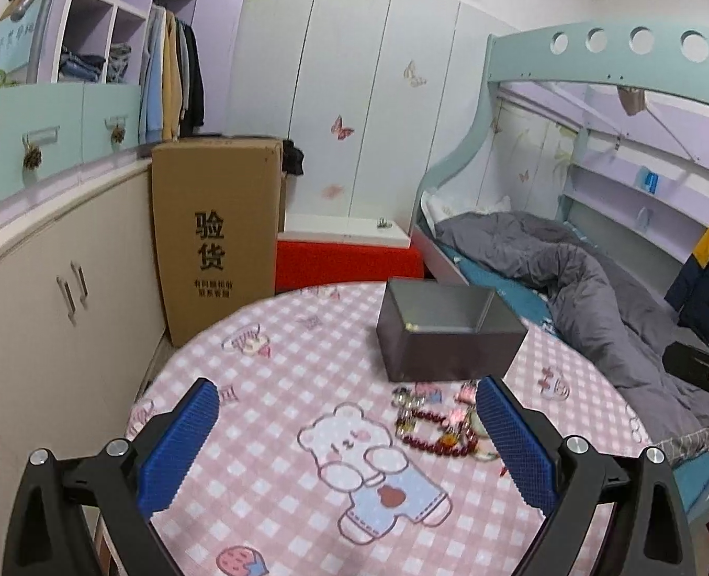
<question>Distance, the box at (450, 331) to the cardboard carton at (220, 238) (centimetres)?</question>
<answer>94.8 centimetres</answer>
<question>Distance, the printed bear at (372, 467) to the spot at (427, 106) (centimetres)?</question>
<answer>179.1 centimetres</answer>
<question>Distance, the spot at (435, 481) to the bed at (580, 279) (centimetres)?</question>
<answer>109.3 centimetres</answer>
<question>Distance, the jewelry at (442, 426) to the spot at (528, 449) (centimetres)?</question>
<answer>21.7 centimetres</answer>
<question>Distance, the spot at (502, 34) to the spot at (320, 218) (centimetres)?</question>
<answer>162.1 centimetres</answer>
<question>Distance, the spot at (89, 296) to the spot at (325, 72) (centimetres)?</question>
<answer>145.7 centimetres</answer>
